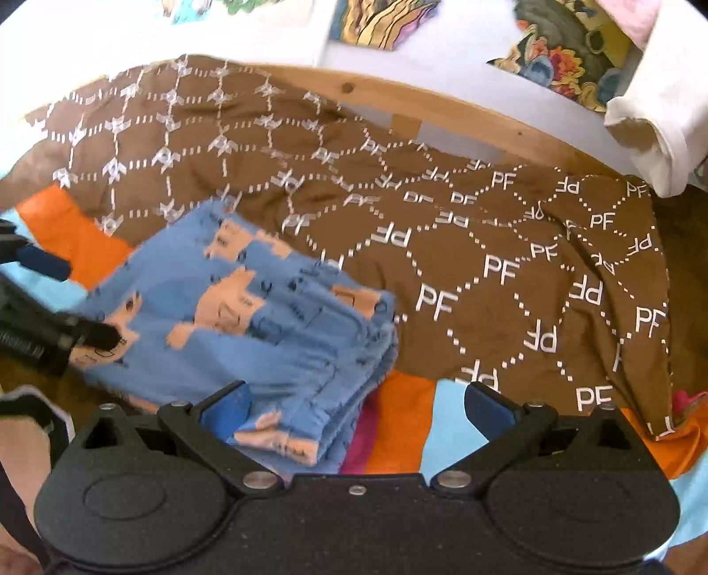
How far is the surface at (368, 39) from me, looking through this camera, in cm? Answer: 45.2
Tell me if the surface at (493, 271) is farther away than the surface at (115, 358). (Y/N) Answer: Y.
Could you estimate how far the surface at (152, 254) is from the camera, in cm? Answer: 22.6
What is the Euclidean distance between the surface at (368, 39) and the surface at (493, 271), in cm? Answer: 49.8
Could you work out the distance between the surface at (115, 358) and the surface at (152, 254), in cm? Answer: 9.7
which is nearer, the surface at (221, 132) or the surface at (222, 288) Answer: surface at (222, 288)
